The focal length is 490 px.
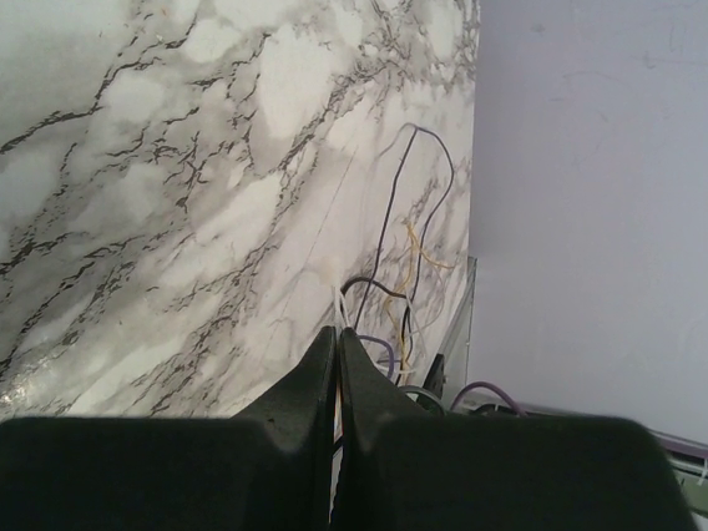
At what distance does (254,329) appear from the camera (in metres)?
0.21

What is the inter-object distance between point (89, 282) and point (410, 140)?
0.28 m

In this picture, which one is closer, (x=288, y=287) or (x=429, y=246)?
(x=288, y=287)

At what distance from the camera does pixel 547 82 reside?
1.948 feet

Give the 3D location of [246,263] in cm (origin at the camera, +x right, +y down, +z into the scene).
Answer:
(-4.4, -0.1, 19.7)

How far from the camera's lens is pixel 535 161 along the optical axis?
2.109 ft

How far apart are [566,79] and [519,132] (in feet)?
0.27

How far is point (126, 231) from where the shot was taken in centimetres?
14.0

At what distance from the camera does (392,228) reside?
35.8 cm

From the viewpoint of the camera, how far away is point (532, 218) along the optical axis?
681 mm

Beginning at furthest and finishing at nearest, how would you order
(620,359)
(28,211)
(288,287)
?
(620,359)
(288,287)
(28,211)

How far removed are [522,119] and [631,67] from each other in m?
0.13

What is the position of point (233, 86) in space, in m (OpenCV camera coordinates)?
(-0.043, -0.064, 0.174)

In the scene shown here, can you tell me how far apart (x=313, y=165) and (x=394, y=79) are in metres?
0.12

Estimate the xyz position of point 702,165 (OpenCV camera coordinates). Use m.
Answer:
(0.407, -0.117, 0.575)

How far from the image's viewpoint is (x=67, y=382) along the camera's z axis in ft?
0.42

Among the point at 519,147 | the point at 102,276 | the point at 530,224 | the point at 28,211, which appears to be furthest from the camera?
the point at 530,224

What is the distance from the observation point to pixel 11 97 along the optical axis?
106 millimetres

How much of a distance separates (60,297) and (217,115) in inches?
3.18

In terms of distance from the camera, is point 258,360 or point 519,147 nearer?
point 258,360

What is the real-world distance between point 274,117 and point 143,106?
0.228ft

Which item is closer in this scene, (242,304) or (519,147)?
(242,304)

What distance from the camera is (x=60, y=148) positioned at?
0.12 meters
